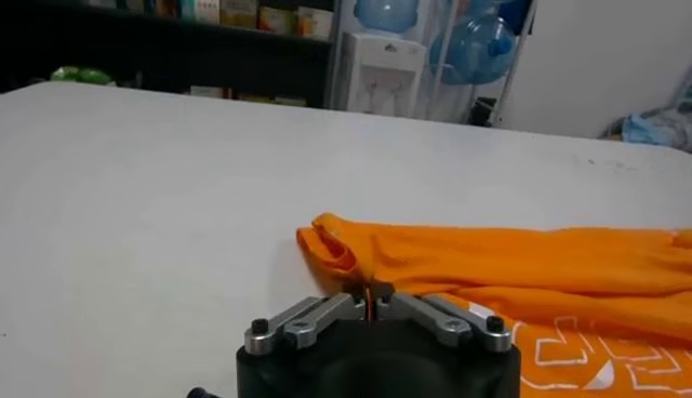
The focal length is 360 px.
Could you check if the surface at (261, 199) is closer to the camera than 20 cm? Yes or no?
no
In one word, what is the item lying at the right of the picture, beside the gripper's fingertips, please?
Clothing
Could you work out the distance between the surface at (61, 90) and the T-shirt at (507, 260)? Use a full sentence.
Measured point to point, the surface at (61, 90) and the T-shirt at (507, 260) are 61.7 cm apart.
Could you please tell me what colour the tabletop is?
The tabletop is white.
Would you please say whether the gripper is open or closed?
The gripper is closed, with its fingertips pinched together.
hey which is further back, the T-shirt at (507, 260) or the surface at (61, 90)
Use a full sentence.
Between the T-shirt at (507, 260) and the surface at (61, 90), the more distant from the lens is the surface at (61, 90).
